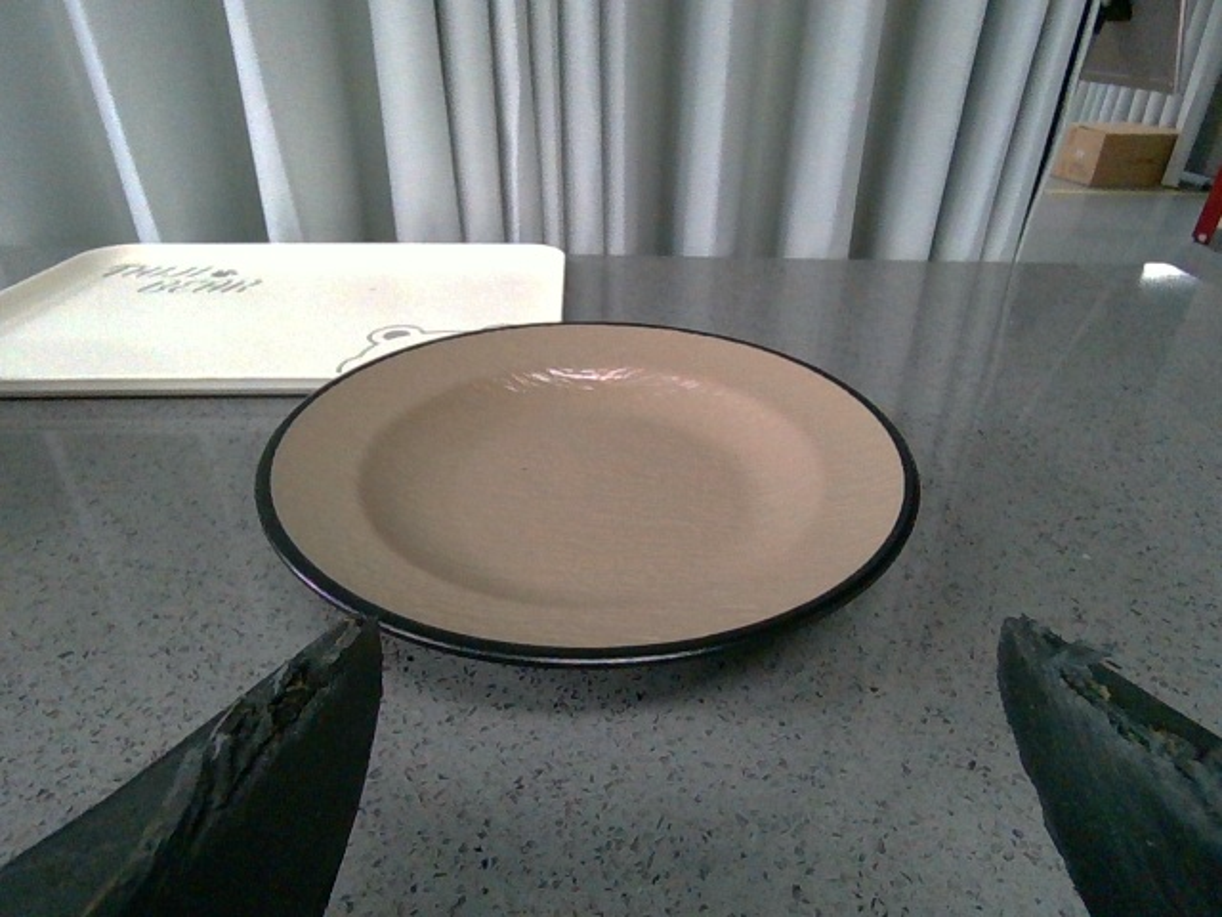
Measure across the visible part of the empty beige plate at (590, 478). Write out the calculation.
True span: about 21.2 cm
Edges: (256, 493), (919, 493)
Apparent span = 919 - 256 = 663 px
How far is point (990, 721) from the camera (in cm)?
22.6
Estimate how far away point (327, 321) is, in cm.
50.8
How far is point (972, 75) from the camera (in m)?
0.606
